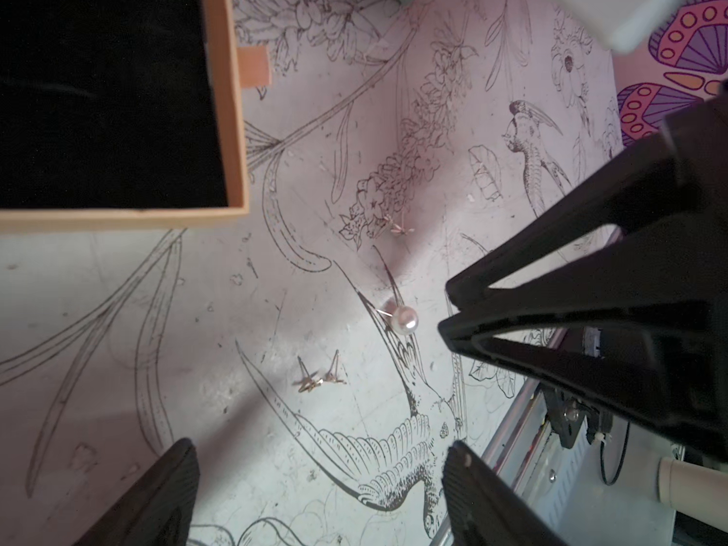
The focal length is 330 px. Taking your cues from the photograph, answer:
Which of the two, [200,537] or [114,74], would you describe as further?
[200,537]

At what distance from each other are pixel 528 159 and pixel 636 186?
0.185m

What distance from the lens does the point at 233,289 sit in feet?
0.370

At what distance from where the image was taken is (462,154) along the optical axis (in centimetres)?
21.7

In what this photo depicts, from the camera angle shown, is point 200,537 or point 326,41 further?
point 326,41

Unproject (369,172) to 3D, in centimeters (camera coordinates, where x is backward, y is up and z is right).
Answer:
(-16.0, 4.6, 0.1)

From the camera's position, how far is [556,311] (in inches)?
4.25

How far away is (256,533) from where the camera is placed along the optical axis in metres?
0.119

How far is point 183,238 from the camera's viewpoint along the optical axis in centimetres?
10.1

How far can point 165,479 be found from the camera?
7.2 centimetres

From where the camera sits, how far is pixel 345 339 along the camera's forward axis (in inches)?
5.89

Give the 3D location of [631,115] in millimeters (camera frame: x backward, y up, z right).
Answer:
(-493, 199, 355)

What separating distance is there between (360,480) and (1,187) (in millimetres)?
163

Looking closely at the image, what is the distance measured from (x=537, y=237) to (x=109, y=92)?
0.462 feet

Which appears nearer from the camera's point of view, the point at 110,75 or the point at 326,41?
the point at 110,75

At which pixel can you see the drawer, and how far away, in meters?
(39, 99), 0.062 meters

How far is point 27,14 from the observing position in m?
0.061

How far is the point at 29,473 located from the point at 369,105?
0.176 meters
